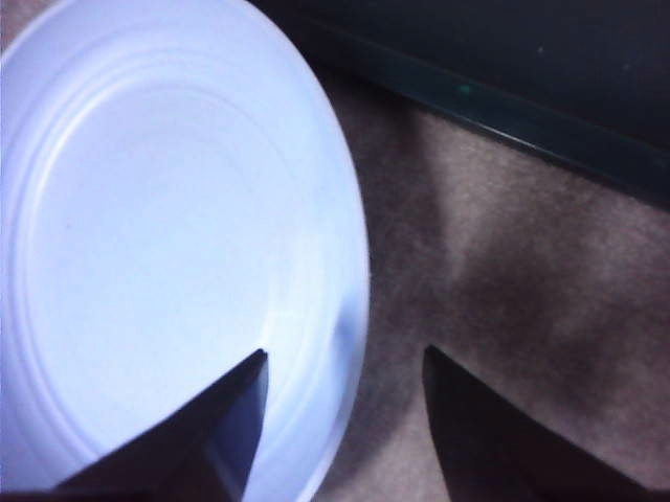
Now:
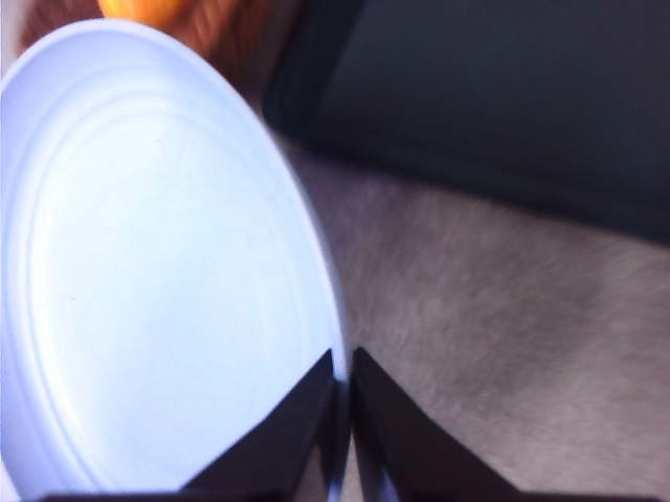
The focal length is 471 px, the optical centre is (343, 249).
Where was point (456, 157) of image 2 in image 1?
[498, 74]
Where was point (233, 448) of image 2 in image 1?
on the gripper
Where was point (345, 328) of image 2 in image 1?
moved
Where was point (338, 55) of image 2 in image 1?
out of view
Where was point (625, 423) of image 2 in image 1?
out of view
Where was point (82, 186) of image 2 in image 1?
out of view
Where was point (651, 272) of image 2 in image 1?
out of view
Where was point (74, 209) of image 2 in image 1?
out of view
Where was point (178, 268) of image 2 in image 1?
out of view
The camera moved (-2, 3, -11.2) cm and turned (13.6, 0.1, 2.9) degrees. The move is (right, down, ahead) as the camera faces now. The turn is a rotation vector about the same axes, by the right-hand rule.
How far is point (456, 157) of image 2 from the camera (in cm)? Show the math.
Same point in image 1: (498, 74)
Lens distortion: small
With the camera's turn undone = (498, 74) rotated by (-13.6, -0.1, -2.9) degrees = (482, 186)
Shift in y = 186 − 157 = 29 px
Pixels from centre = 186 − 249 = -63 px
Depth = (focal length × move down − pixels from centre × move ahead) ÷ shift = (471 × 3 − (-63) × (-11.2)) ÷ 29 = (1413 − 705.6) ÷ 29 = 707.4 ÷ 29 = 24.4 cm
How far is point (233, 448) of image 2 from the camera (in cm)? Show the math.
Same point in image 1: it moves with the camera, so can't triangulate
Estimated depth ≈ 7.5 cm
